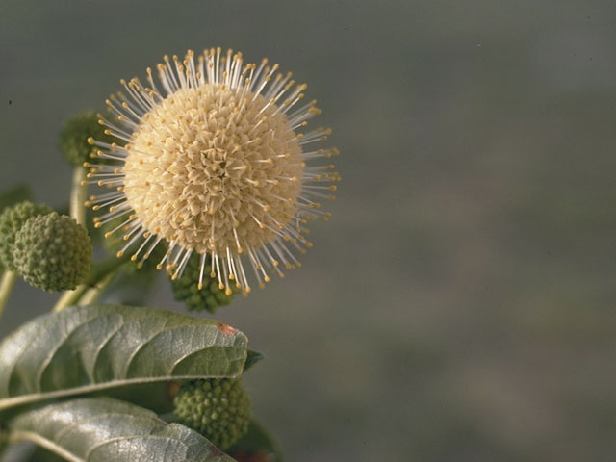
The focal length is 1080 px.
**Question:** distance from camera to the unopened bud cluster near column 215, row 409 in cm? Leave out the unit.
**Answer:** 13.9

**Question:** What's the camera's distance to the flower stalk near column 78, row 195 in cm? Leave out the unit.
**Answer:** 15.5

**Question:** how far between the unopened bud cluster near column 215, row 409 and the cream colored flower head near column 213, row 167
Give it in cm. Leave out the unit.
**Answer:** 3.2

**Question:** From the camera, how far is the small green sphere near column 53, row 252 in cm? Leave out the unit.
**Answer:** 13.8

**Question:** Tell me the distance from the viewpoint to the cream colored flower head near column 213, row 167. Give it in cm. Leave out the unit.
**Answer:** 14.4

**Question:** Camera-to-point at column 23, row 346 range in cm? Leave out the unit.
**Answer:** 14.3

